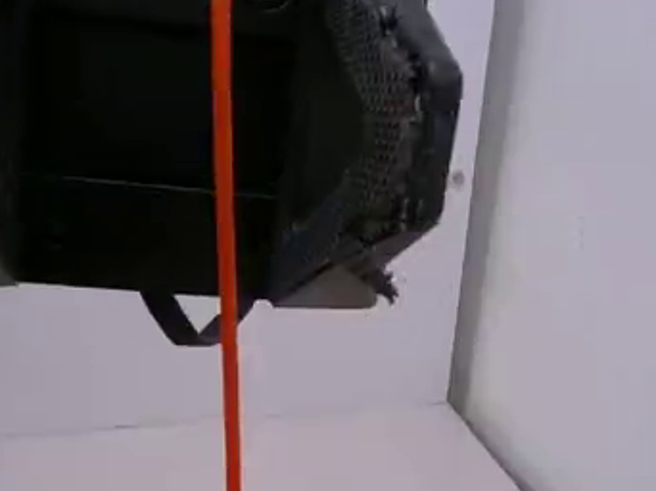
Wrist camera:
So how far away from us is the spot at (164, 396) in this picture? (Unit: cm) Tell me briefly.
The depth of the spot at (164, 396) is 90.5 cm.
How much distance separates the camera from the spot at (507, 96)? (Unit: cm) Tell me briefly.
The spot at (507, 96) appears at a camera distance of 90.9 cm.
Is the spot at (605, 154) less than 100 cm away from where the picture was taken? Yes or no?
Yes.
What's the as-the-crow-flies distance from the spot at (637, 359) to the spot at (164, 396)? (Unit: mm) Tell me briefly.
distance from the spot at (637, 359) to the spot at (164, 396) is roughly 524 mm
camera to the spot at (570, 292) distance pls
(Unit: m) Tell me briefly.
The spot at (570, 292) sits 0.802 m from the camera.
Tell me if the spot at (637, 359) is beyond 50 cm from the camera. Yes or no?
Yes.
